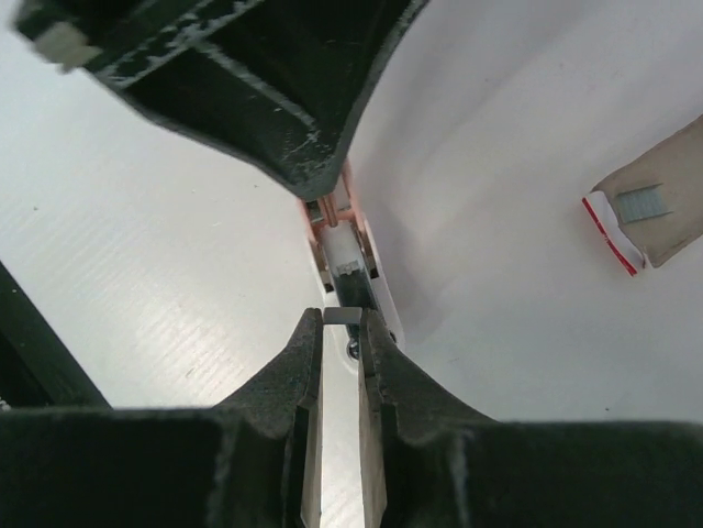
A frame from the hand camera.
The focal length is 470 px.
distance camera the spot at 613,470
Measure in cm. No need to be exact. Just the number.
3
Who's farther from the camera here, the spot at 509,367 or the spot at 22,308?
spot at 22,308
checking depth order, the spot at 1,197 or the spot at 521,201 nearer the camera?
spot at 521,201
